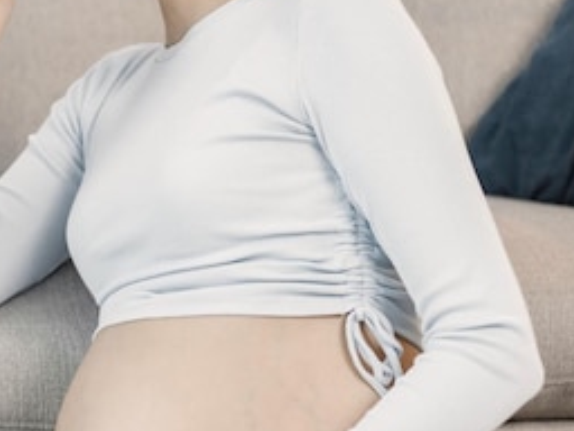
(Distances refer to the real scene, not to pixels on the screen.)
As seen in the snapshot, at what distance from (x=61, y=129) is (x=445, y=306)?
0.56 meters

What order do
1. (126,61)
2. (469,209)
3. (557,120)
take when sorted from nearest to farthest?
1. (469,209)
2. (126,61)
3. (557,120)

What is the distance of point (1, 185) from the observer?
174cm

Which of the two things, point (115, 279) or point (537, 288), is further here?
point (537, 288)

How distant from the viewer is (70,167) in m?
1.70

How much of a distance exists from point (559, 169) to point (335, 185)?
35.9 inches

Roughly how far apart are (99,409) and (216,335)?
12 centimetres

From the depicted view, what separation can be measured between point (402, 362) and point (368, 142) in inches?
8.7

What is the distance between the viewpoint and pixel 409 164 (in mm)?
1319

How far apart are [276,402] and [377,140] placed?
0.23m

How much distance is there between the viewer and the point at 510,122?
2381mm

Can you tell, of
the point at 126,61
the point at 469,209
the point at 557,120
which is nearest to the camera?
the point at 469,209

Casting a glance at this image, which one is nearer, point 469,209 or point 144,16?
point 469,209

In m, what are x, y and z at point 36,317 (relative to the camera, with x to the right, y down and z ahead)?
(-0.27, 0.11, 1.74)

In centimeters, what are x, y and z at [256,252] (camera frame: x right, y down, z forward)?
(-3, 3, 141)

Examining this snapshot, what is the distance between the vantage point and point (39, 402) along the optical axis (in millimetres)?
1692

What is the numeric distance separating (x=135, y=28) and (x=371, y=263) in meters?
1.11

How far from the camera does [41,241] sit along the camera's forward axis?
5.72 feet

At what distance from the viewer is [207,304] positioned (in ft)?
4.62

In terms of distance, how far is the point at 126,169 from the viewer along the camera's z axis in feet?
4.84

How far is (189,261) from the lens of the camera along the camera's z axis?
4.70ft

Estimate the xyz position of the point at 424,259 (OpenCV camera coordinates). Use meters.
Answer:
(0.11, 0.03, 1.31)

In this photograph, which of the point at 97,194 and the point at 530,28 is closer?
the point at 97,194
